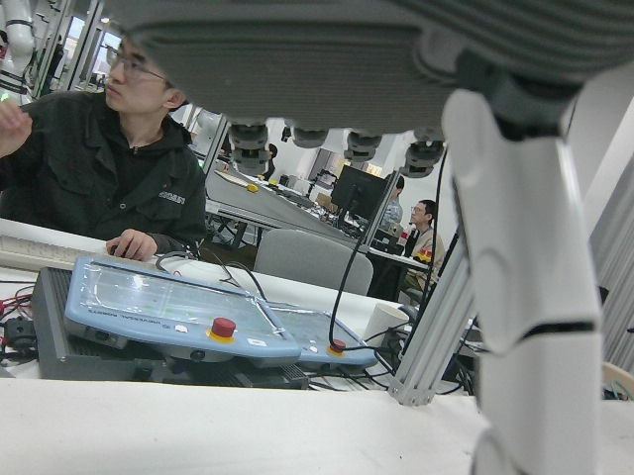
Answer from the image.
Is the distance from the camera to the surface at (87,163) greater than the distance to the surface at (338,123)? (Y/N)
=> Y.
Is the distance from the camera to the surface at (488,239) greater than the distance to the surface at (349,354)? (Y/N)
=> N.
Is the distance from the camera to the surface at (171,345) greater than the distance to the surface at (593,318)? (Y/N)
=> Y.
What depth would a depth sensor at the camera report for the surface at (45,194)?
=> About 103.5 cm.
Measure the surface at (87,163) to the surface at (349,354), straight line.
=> About 72.6 cm.
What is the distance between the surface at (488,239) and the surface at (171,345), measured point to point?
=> About 50.7 cm.
